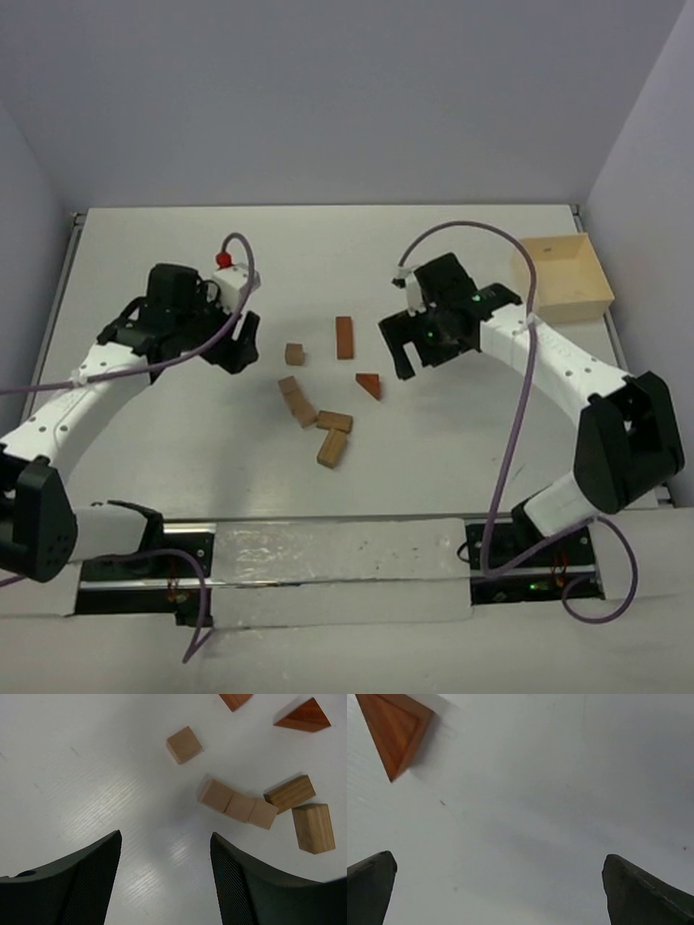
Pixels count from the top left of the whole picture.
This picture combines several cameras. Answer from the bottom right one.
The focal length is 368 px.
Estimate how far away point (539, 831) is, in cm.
24.7
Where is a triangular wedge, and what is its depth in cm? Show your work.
Pixel: (394, 720)
Endpoints: (370, 730), (427, 708)
Span in pixels = sqrt((427 - 370)^2 + (730 - 708)^2) = 61 px
Real span: about 3.5 cm
Depth = focal length * real span / span in pixels = 368 * 3.5 / 61 = 21.1 cm
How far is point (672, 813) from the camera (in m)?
0.233
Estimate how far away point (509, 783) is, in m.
0.235
